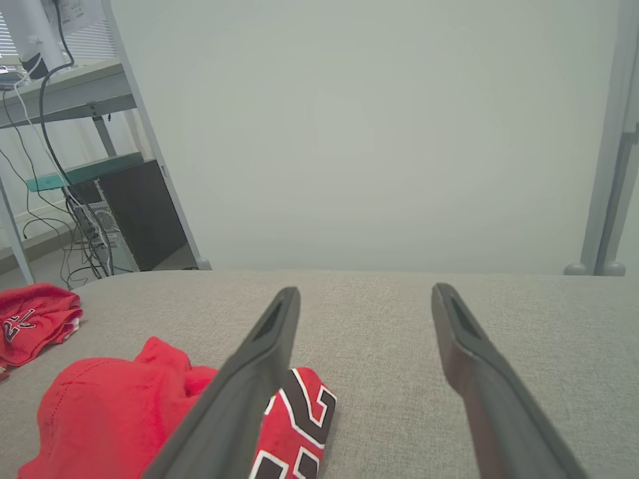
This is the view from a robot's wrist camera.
point (x=90, y=221) depth estimate - 146.6 centimetres
distance camera to point (x=244, y=144) - 80.6 centimetres
distance to point (x=266, y=148) minus distance to point (x=156, y=315) - 34.6 centimetres
lens-to-point (x=590, y=249) distance - 59.4 centimetres
range to point (x=331, y=120) - 70.4 centimetres
